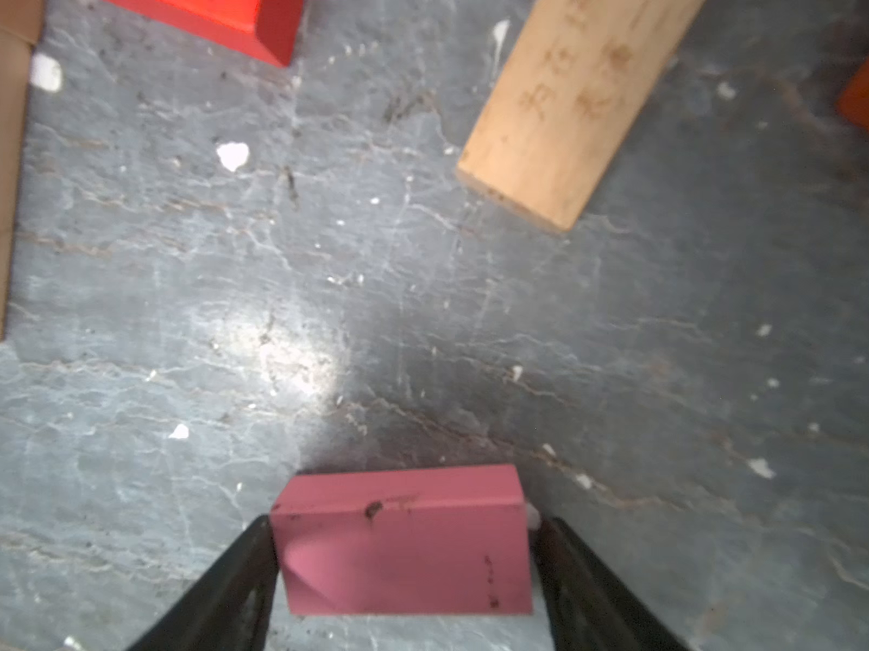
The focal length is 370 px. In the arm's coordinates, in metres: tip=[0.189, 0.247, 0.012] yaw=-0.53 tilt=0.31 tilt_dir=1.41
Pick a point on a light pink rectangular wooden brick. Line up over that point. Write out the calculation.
Light pink rectangular wooden brick: pixel (402, 557)
Spot straight below the gripper: (416, 534)
Error right in the image ~ -0.002 m
Error up in the image ~ 0.003 m
Image right, in the arm's axes = (cos(yaw), sin(yaw)) = (cos(-0.53), sin(-0.53)) = (0.863, -0.506)
Image up, in the arm's axes = (-sin(yaw), cos(yaw)) = (0.506, 0.863)
Move = error right * image right + error up * image up = -0.002 * (0.863, -0.506) + 0.003 * (0.506, 0.863) = (0.000, 0.004) m
Goal = tip + move = (0.189, 0.247) + (0.000, 0.004) = (0.189, 0.251) m
Distance to move = sqrt(0.000**2 + 0.004**2) = 0.004 m
Lined up before the move (within 0.02 m)? 0.004 < 0.02, so yes
